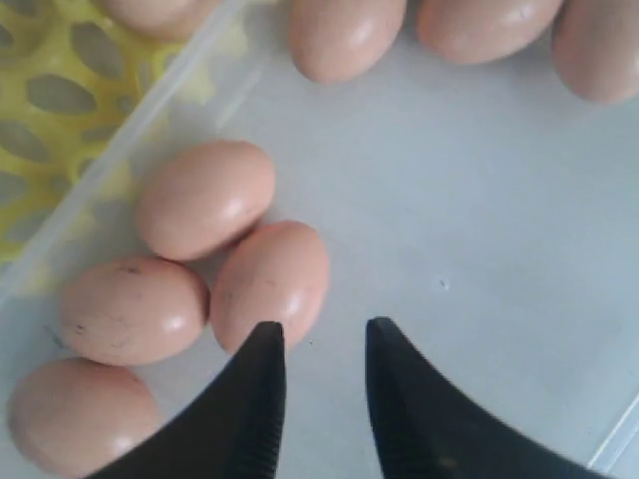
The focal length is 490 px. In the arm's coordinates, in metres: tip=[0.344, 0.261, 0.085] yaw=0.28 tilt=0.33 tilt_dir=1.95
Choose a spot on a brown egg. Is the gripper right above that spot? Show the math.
Brown egg: pixel (270, 285)
Where the gripper would land: (324, 304)
Gap right in the picture: about -0.020 m
Gap up in the picture: about 0.008 m
Picture right, in the arm's axes = (cos(yaw), sin(yaw)) = (cos(0.28), sin(0.28)) = (0.961, 0.276)
Picture up, in the arm's axes = (-sin(yaw), cos(yaw)) = (-0.276, 0.961)
Move = gap right * picture right + gap up * picture up = -0.020 * (0.961, 0.276) + 0.008 * (-0.276, 0.961) = (-0.021, 0.002) m
Goal = tip + move = (0.344, 0.261) + (-0.021, 0.002) = (0.323, 0.263) m
Distance to move = sqrt((-0.021)^2 + 0.002^2) = 0.021 m
Lined up (within 0.02 m)? 0.021 >= 0.02, so no
